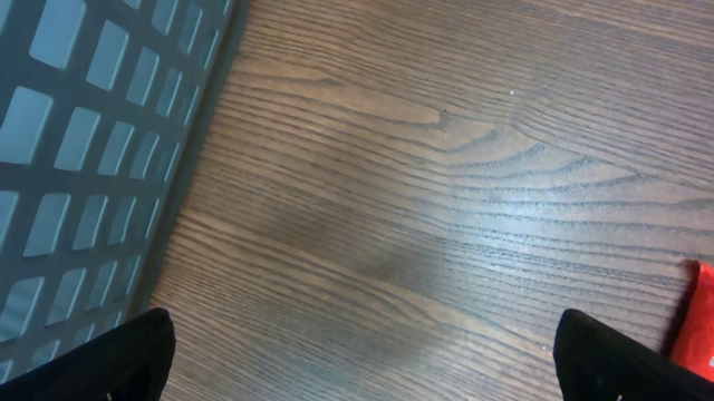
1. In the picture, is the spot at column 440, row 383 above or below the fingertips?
Below.
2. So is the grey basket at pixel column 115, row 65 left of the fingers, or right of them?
left
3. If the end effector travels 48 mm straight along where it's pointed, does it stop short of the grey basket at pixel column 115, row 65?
Yes.
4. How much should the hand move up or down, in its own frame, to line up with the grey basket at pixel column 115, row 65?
57 mm up.
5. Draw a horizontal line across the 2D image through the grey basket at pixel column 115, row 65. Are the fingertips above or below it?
Below.
